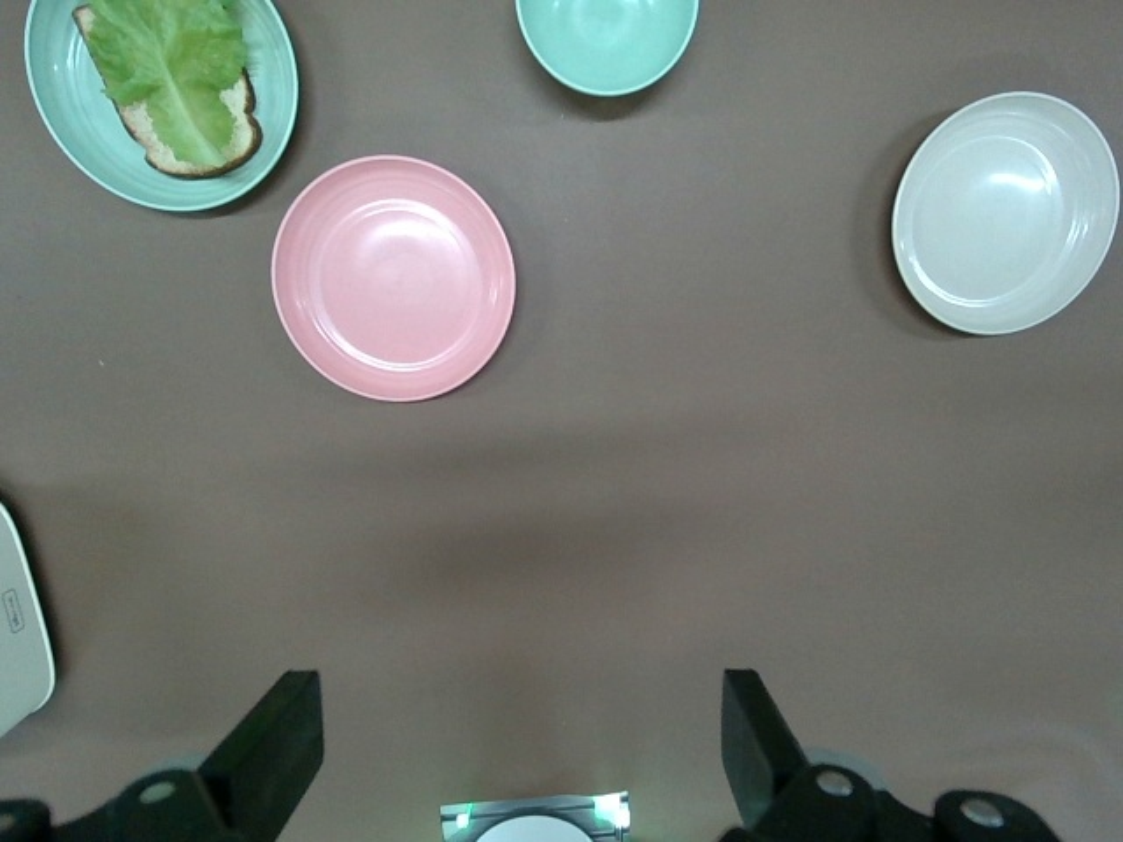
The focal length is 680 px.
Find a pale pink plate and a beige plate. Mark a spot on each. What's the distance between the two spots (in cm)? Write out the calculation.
Pale pink plate: at (395, 276), depth ≈ 57.7 cm
Beige plate: at (1006, 211), depth ≈ 57.9 cm
Gap in the image plane ≈ 52.6 cm
Depth gap = 57.9 − 57.7 = 0.2 cm
Total distance = √(gap in the image plane² + depth gap²) = √(52.6² + 0.2²) = 52.6 cm
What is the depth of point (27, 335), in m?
0.574
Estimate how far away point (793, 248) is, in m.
0.588
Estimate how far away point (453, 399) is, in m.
0.604
